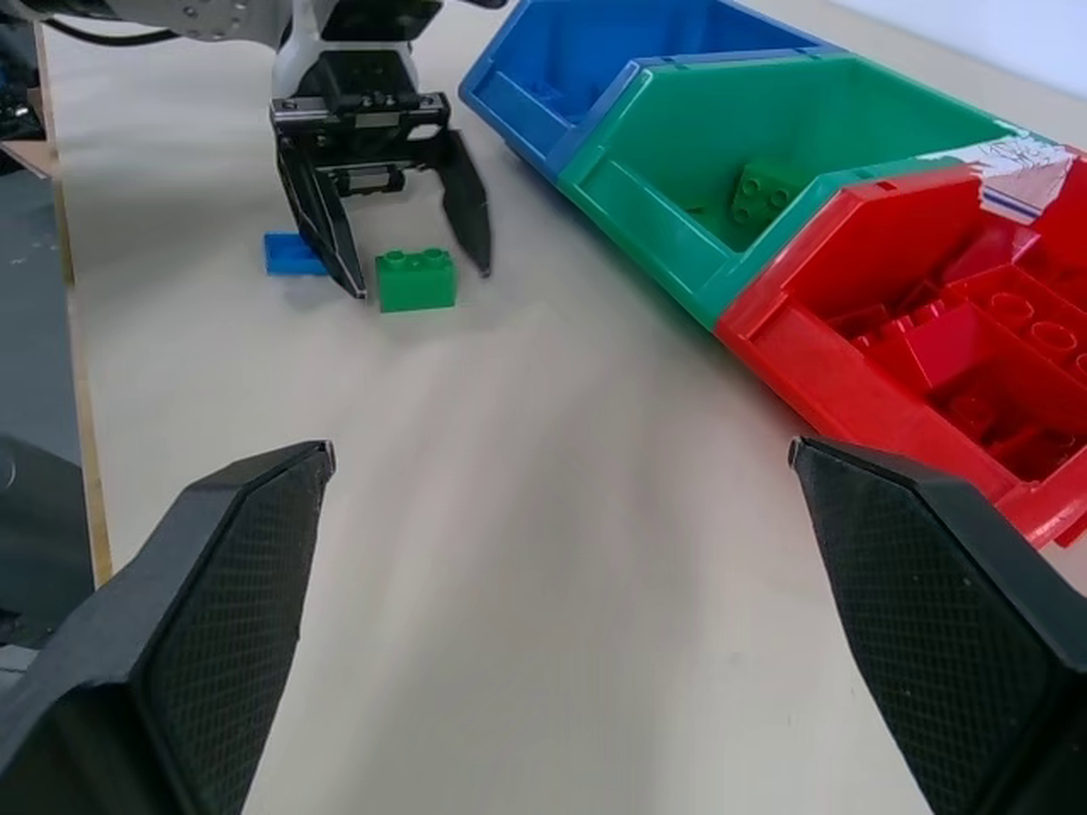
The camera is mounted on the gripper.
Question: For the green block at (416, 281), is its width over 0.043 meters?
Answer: no

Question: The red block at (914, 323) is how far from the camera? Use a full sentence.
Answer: The scene depth at the red block at (914, 323) is 0.220 meters.

